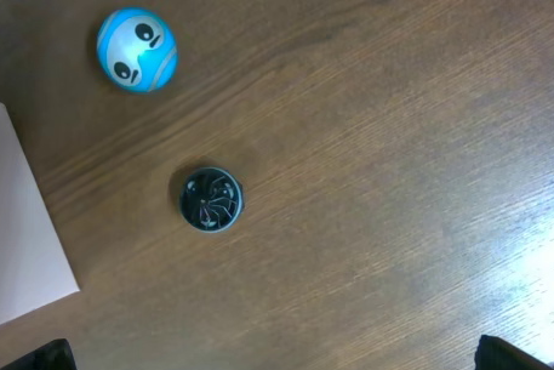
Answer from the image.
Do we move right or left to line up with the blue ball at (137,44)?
Left
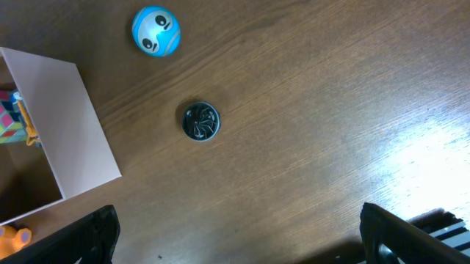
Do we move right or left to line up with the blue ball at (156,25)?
Left
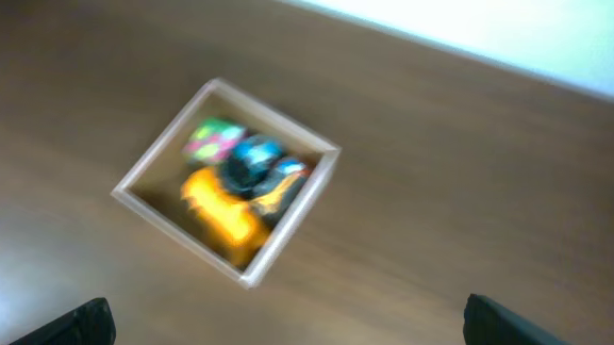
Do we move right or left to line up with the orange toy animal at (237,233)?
Left
